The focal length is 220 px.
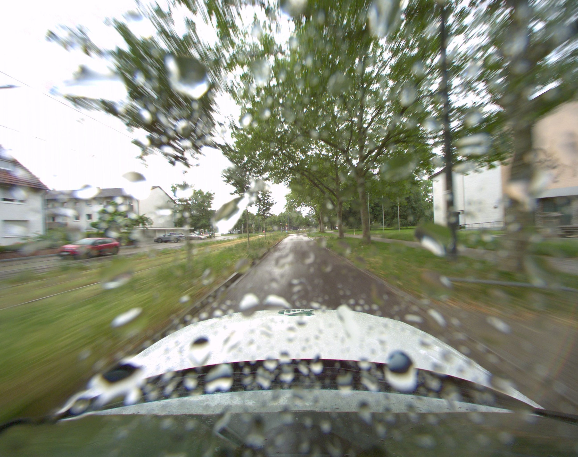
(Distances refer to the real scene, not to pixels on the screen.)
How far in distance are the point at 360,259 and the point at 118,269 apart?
1123 cm

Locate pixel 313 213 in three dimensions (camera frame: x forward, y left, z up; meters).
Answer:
(53.19, -4.94, 3.36)

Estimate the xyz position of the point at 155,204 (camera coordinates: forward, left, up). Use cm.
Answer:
(4627, 2941, 487)

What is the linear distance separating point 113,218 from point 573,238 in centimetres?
3678

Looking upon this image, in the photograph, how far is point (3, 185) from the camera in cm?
1814

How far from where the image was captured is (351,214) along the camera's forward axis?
164 ft

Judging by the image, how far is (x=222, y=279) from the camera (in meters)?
6.03

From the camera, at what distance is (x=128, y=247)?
81.7 feet

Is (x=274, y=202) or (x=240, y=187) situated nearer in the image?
(x=240, y=187)

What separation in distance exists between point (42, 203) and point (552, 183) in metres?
52.8

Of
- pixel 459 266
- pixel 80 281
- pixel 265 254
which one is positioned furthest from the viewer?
pixel 265 254

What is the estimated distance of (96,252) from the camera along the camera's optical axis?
16864mm

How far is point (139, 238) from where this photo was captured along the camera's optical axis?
26.0m

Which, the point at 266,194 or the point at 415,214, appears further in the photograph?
the point at 415,214

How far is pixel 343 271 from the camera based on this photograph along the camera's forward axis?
7605mm

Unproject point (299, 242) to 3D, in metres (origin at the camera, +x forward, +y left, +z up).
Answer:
(25.23, -0.71, -1.71)

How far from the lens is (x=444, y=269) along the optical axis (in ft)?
20.3

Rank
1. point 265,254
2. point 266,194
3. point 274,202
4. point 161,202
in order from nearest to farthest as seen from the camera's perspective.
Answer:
point 265,254 < point 266,194 < point 274,202 < point 161,202

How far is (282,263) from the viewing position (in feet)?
32.4

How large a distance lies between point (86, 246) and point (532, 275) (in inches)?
927

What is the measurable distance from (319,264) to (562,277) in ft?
21.3

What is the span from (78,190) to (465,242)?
67.2 m

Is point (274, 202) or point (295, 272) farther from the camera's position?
point (274, 202)
